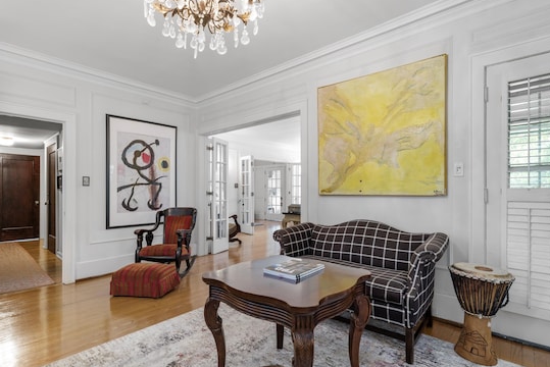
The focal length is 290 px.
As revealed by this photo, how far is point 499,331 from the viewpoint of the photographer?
2311 mm

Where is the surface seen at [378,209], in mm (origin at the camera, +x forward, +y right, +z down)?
(2971, 1043, 270)

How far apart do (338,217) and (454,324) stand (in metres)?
1.39

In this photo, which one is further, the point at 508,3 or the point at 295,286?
the point at 508,3

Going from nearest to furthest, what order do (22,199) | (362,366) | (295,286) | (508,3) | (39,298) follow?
(295,286)
(362,366)
(508,3)
(39,298)
(22,199)

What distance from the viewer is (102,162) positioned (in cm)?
391

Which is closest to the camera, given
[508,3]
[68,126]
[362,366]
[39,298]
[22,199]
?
[362,366]

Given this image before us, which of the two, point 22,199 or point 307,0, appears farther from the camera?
point 22,199

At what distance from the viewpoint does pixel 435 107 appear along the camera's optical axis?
2636 millimetres

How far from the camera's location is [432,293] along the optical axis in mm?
2425

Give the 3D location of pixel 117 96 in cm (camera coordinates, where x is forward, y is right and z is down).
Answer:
(408, -227, -125)

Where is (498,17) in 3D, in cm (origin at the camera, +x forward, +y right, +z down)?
(241, 176, -130)

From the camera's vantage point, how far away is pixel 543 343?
2144 millimetres

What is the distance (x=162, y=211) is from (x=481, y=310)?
3.76 m

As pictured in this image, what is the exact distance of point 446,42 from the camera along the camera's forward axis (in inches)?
104

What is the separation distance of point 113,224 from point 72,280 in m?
0.85

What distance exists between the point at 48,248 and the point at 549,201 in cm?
765

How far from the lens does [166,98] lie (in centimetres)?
465

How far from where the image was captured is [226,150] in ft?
18.3

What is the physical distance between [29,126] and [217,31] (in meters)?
4.74

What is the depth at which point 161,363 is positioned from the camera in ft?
6.01

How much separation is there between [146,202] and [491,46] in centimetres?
440

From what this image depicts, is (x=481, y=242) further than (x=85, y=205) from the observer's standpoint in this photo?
No
